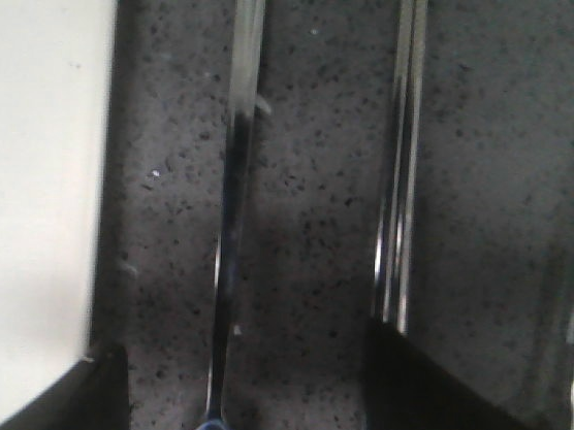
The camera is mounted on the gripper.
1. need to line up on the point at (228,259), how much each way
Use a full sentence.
Move the gripper 7 mm to the left and 10 mm up.
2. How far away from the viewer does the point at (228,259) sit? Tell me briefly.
Its depth is about 155 mm.
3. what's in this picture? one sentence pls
Thin, shiny rods lie lengthwise on a dark speckled surface, with a pale object along the left edge and blurry dark gripper fingers at the bottom.
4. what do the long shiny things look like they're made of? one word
Metal
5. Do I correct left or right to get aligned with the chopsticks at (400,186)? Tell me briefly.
right
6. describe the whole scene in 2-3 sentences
The camera looks down at a dark grey speckled surface with a single slim shiny rod left of centre and two thinner ones side by side to its right. A plain off-white object fills the left edge, and part of another pale object shows at the right edge. Two dark, out-of-focus shapes at the bottom look like the gripper's fingers.
